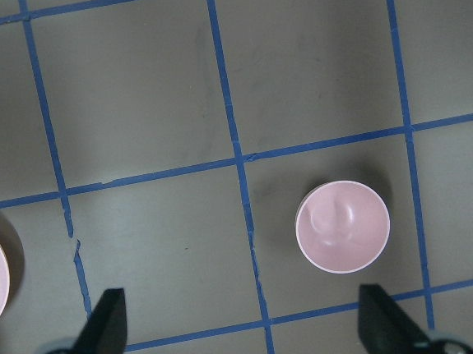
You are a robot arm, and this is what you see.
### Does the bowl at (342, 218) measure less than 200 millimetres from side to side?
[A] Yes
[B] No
[A]

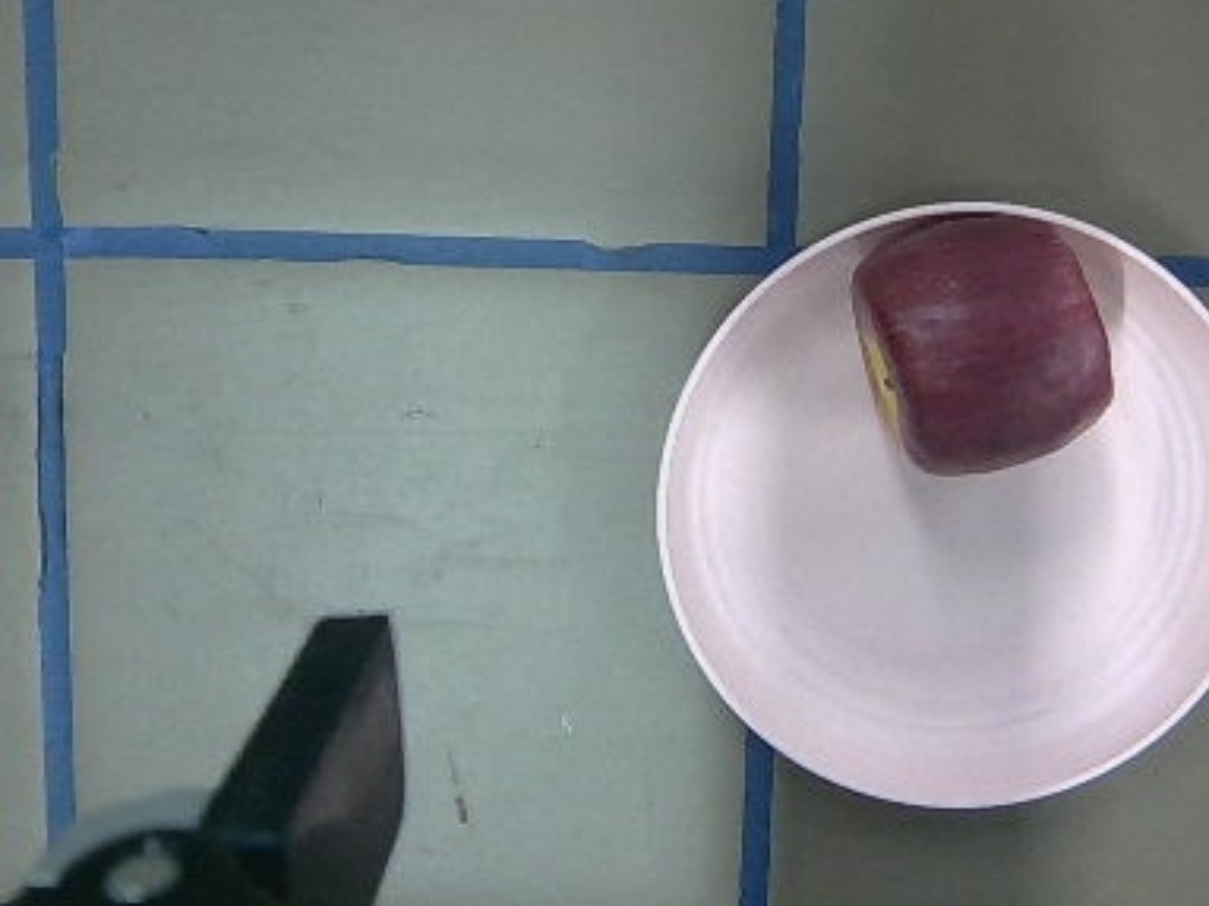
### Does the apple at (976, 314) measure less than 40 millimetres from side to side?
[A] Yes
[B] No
[B]

